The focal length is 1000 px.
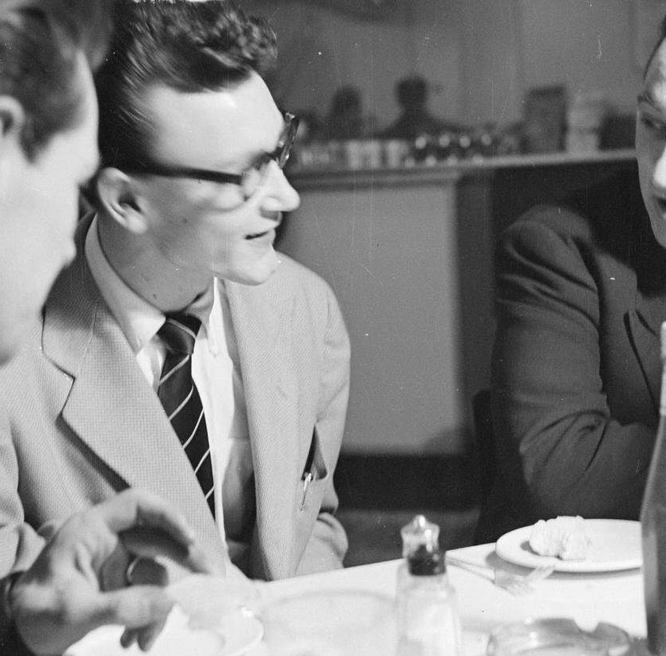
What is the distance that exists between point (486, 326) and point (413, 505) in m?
0.24

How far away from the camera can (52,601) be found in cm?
94

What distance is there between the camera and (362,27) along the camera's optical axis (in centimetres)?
115

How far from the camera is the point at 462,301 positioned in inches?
49.7

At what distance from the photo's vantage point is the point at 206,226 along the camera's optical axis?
1.09 metres

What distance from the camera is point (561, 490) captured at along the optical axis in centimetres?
128

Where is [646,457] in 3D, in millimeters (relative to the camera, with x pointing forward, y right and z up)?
(1208, 383, -158)

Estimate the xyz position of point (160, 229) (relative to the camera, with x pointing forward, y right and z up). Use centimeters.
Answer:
(109, -19, 11)

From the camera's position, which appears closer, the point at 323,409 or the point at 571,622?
the point at 571,622

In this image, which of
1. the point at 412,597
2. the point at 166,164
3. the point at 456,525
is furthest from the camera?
the point at 456,525

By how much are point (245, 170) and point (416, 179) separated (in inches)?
11.9

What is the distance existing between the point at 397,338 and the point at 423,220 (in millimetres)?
148

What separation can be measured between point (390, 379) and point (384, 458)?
0.32 ft

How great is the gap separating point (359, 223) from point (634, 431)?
16.7 inches

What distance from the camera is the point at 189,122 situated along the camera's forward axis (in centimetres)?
107

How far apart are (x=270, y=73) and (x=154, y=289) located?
28 centimetres

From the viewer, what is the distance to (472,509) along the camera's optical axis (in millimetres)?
1303

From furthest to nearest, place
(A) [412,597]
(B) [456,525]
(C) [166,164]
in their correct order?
(B) [456,525] > (C) [166,164] > (A) [412,597]

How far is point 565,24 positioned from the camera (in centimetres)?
120

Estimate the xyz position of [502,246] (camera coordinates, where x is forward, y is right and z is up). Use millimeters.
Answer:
(1355, 231, 111)

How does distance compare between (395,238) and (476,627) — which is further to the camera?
(395,238)

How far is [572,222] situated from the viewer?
136 cm

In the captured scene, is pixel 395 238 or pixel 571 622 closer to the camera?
pixel 571 622
